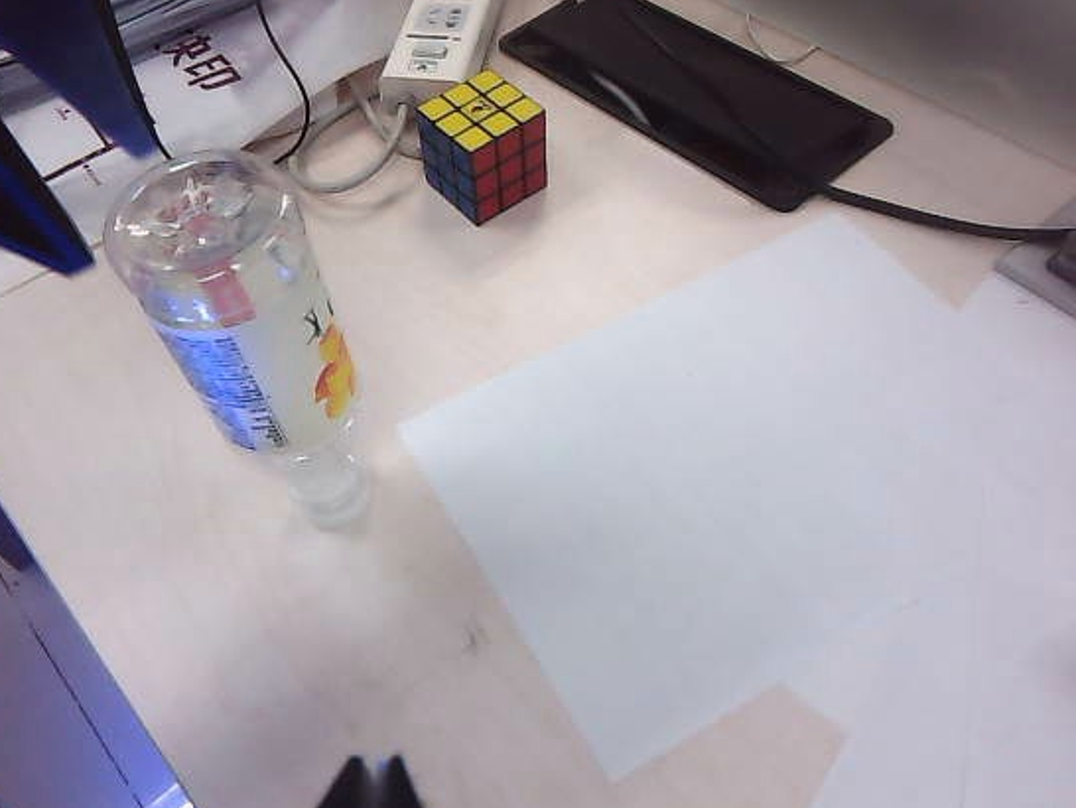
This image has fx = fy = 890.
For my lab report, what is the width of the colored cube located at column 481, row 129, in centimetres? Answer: about 8.9 centimetres
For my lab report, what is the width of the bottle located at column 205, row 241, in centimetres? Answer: about 6.0 centimetres
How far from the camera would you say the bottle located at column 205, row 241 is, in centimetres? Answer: about 29.0 centimetres
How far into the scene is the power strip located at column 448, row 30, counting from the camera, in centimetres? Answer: about 62.1 centimetres
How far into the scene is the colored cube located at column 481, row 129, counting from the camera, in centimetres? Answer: about 53.2 centimetres
